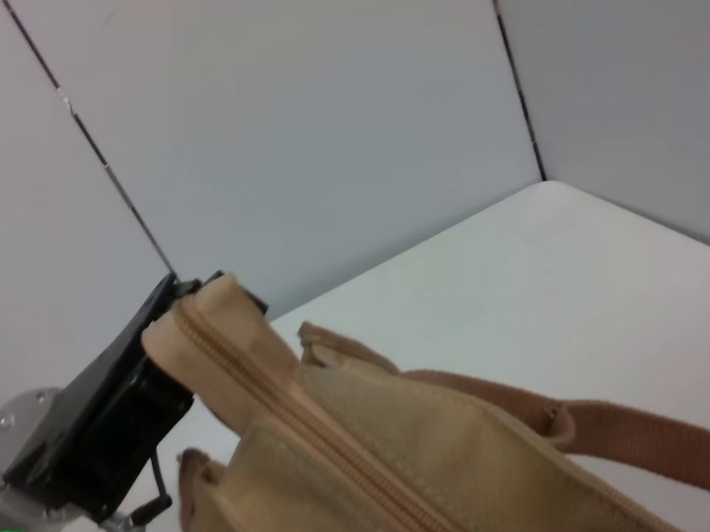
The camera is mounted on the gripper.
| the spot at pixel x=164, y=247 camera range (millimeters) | 700 |
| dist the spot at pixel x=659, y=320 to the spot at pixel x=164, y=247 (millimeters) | 455 |
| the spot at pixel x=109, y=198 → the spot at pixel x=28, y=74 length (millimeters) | 126 |
